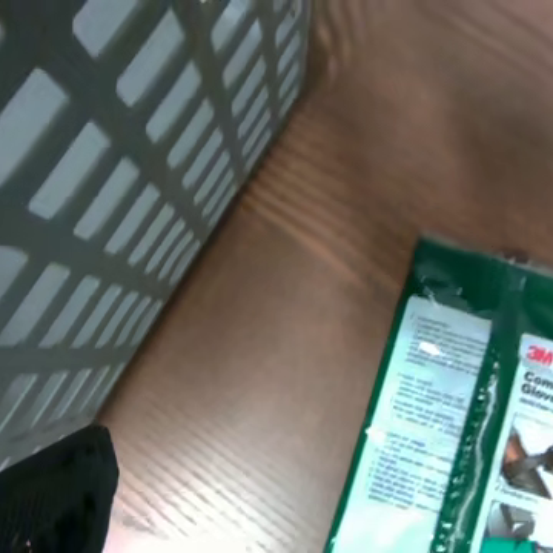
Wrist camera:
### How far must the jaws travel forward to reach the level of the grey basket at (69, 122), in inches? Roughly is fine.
2 in

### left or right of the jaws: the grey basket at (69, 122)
left

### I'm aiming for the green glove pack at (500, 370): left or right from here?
right

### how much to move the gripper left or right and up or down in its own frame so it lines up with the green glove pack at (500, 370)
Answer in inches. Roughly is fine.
3 in right / 4 in down

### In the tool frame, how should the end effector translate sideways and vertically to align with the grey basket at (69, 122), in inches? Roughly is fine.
2 in left / 2 in up

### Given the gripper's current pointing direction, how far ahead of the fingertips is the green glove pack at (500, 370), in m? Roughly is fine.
0.16 m

